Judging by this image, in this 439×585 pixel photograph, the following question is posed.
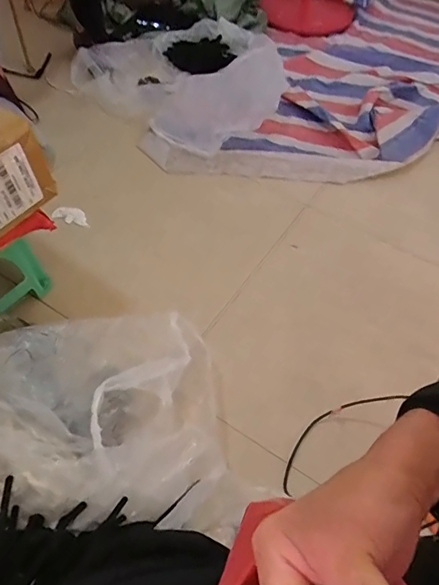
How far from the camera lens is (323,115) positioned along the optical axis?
4.460 feet

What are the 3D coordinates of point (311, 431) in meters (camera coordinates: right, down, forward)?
(0.162, 0.246, 0.777)

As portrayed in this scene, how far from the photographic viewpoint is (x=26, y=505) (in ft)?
1.943

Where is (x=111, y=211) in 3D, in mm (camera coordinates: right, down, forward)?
(-282, -211, 1148)

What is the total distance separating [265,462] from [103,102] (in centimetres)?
116.3

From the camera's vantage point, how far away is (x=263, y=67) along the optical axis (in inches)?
52.81

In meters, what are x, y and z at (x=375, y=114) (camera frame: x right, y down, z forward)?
(0.492, -0.560, 1.386)

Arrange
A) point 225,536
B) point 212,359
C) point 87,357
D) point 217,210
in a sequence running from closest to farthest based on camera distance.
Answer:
point 225,536, point 87,357, point 212,359, point 217,210

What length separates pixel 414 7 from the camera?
188.2cm

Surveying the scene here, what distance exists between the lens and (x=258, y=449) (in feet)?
2.459

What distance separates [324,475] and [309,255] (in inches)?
19.97

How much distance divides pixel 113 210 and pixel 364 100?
2.966 feet

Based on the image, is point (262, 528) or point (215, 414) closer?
point (262, 528)

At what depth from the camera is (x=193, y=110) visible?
1.257 m

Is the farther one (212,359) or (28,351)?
(212,359)

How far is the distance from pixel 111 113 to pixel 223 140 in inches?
14.44

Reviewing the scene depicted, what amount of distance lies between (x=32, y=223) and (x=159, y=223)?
0.448m

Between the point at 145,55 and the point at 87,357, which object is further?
the point at 145,55

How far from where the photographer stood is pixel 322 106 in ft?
4.576

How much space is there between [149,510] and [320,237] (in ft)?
2.409

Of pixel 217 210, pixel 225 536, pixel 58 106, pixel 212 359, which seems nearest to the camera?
pixel 225 536

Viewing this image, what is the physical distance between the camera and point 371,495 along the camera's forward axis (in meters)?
0.203

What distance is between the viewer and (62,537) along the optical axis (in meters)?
0.585
